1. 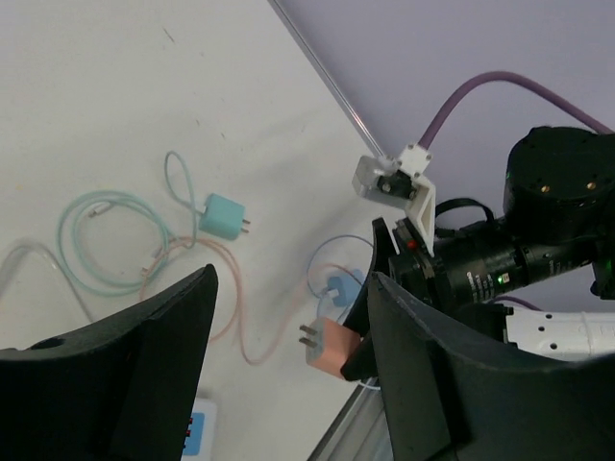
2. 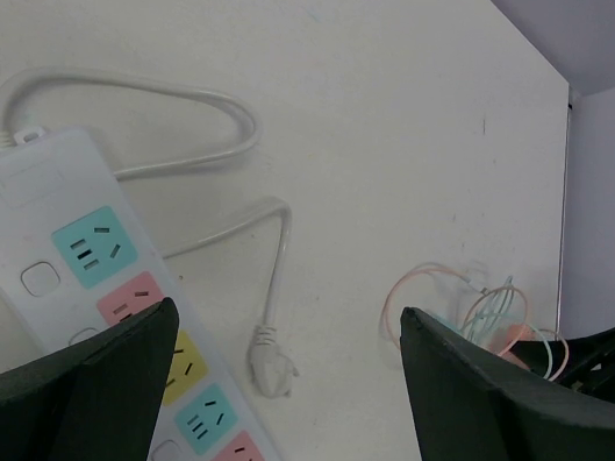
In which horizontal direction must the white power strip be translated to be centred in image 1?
Right.
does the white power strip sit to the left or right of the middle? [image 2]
Left.
